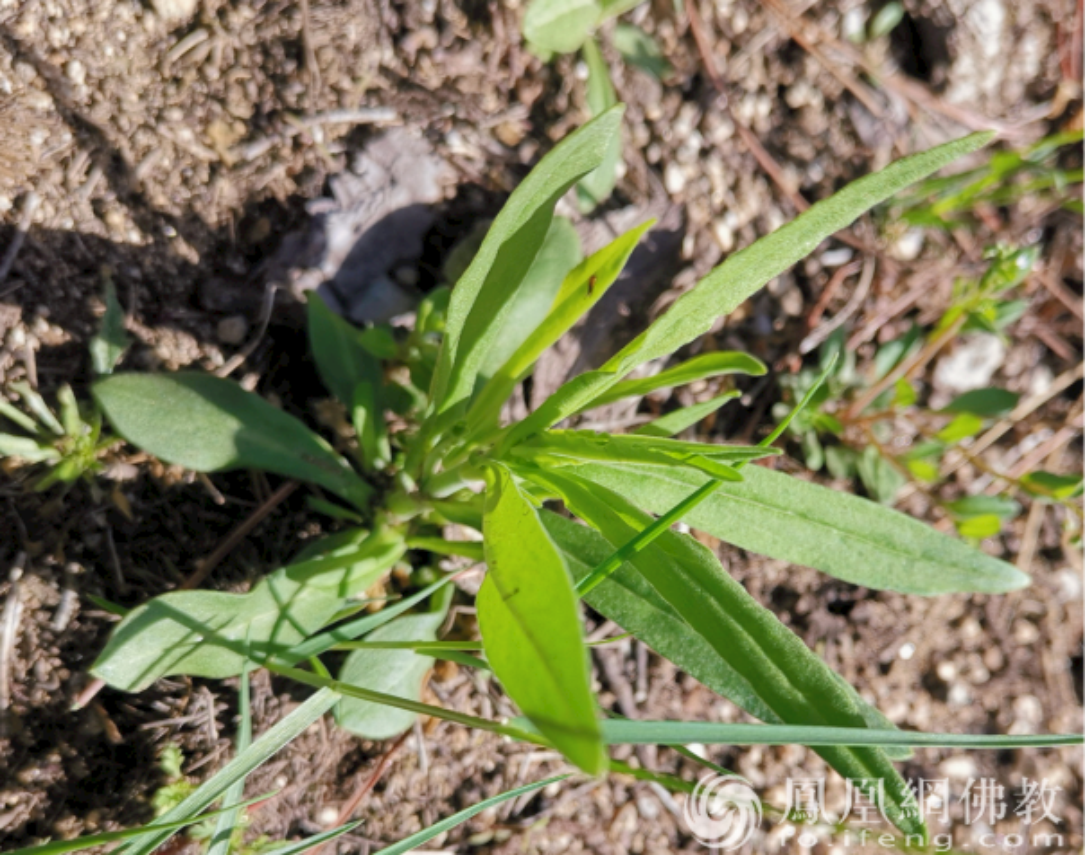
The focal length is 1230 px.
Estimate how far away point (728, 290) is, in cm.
13.0
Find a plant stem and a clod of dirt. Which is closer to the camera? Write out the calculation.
Plant stem: pixel (906, 367), depth ≈ 19.0 cm
Clod of dirt: pixel (367, 230), depth ≈ 16.2 cm
Depths: 16.2 < 19.0
Closer to the camera: clod of dirt
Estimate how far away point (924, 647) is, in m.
0.190
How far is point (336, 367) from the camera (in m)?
0.153
